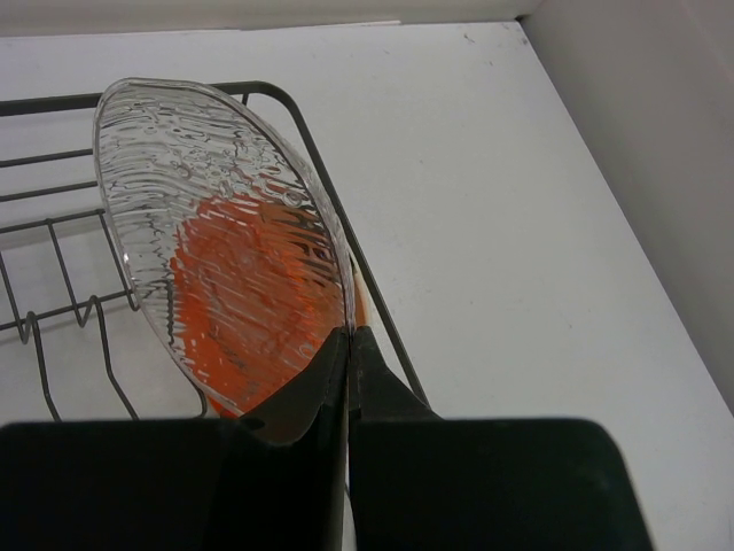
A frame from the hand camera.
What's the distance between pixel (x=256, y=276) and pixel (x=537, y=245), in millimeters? 391 mm
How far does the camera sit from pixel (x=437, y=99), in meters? 0.504 m
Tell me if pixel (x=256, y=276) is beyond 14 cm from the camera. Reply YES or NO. YES
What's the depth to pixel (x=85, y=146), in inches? 13.4 in
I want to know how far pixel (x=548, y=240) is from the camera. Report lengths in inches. 19.8 in
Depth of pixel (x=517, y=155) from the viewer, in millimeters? 526 mm
